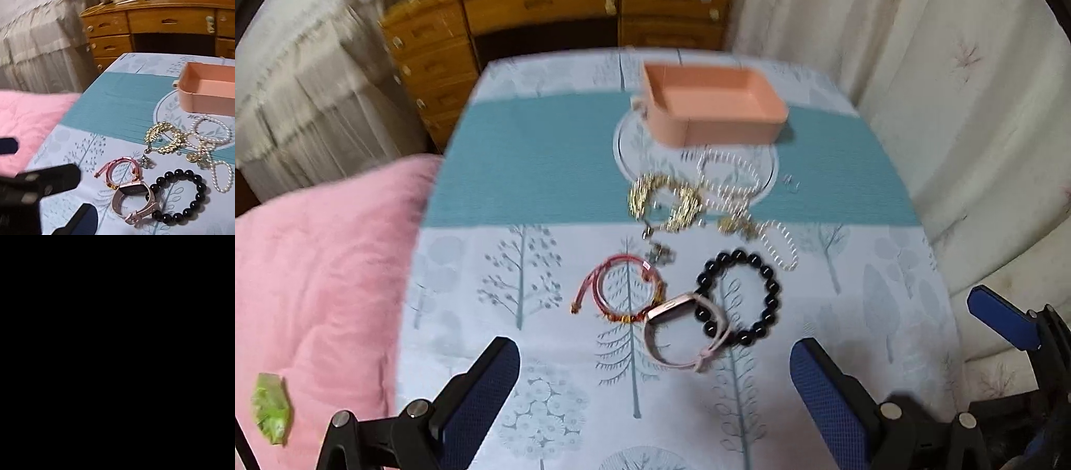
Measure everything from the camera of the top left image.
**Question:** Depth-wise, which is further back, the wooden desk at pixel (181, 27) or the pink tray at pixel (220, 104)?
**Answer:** The wooden desk

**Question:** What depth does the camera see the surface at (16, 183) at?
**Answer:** ~0.107 metres

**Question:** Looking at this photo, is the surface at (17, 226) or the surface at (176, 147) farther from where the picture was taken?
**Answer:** The surface at (176, 147)

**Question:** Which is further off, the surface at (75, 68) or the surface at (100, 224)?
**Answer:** The surface at (75, 68)

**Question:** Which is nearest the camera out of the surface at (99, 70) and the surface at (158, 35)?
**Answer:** The surface at (158, 35)

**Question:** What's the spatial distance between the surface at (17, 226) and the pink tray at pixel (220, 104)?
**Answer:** ~0.376 metres

